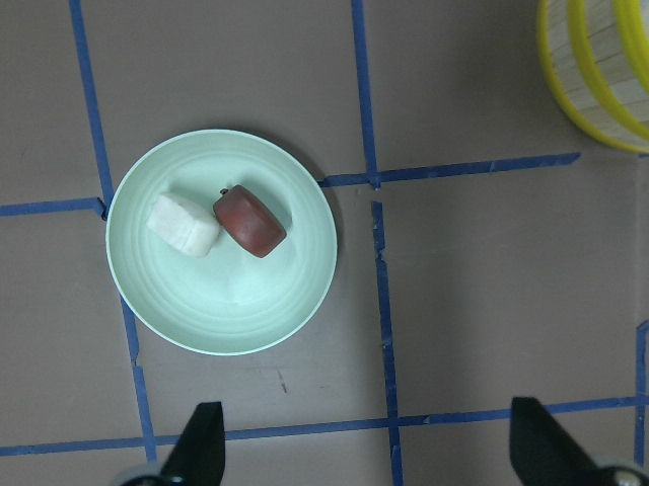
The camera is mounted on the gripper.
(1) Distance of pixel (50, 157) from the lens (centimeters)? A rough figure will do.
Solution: Pixel (50, 157) has a depth from the camera of 42 cm.
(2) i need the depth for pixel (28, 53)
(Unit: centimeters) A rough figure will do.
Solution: Measured from the camera, pixel (28, 53) is 41 cm away.
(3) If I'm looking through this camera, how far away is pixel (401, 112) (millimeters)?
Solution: The range from the camera to pixel (401, 112) is 418 mm.
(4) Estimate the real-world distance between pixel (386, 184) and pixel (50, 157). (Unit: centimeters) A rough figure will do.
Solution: Going straight from pixel (386, 184) to pixel (50, 157) covers 31 cm.
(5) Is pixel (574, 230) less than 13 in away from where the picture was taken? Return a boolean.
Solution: False
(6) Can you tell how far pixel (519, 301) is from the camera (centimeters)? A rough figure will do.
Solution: Pixel (519, 301) lies at roughly 44 cm from the camera.
